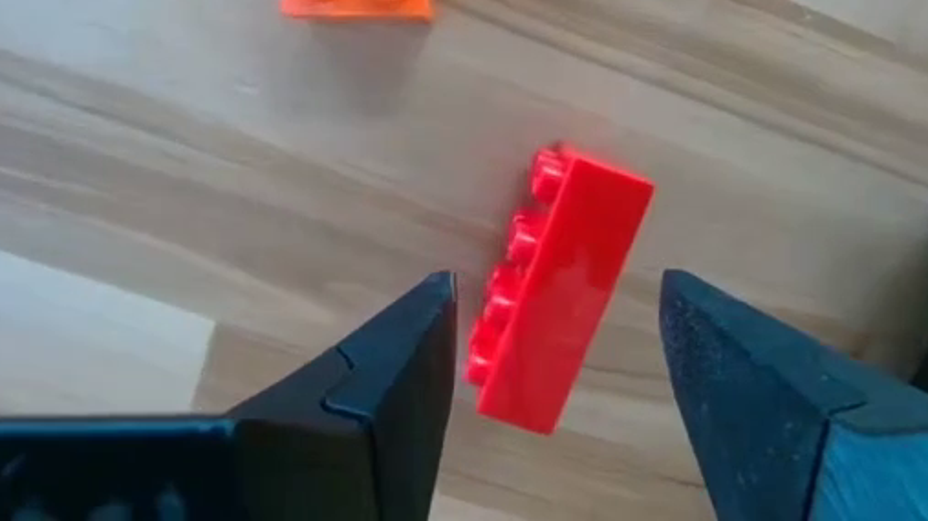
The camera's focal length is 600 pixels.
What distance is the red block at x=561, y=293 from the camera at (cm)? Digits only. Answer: 13.3
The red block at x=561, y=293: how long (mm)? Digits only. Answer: 65
